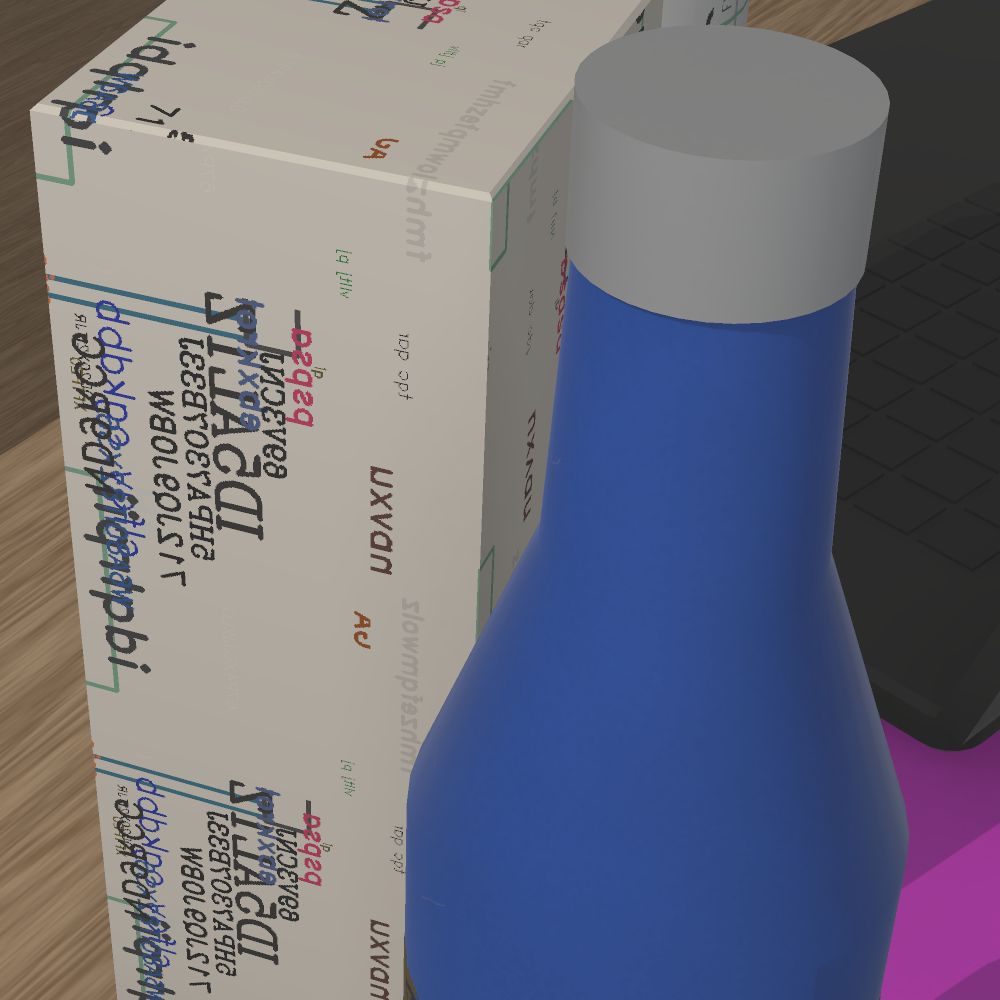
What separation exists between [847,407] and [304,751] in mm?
268

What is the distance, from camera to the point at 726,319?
0.21m

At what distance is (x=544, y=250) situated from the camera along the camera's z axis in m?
0.30

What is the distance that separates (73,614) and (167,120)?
0.797 ft

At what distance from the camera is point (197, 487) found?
0.31 metres

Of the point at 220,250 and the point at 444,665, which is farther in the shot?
the point at 444,665

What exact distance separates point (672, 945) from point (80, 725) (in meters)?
0.26

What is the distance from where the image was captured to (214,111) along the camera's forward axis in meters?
0.29

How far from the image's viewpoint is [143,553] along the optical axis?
1.061ft

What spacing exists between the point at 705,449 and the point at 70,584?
0.33 meters

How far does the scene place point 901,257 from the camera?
24.89 inches

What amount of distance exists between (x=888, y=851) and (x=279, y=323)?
0.346ft

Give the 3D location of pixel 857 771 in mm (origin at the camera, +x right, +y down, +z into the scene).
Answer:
(40, 30, 243)

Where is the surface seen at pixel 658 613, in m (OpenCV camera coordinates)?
(0.016, 0.012, 0.226)

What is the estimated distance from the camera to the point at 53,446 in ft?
1.85

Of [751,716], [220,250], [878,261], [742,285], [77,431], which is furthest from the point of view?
[878,261]

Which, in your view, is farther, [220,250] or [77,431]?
[77,431]

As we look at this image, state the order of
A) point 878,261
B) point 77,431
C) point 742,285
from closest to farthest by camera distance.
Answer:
point 742,285 → point 77,431 → point 878,261

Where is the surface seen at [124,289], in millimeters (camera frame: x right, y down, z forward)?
(-51, -29, 297)

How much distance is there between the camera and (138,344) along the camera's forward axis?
302 millimetres

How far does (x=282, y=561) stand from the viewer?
315 millimetres

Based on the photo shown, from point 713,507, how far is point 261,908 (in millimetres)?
166
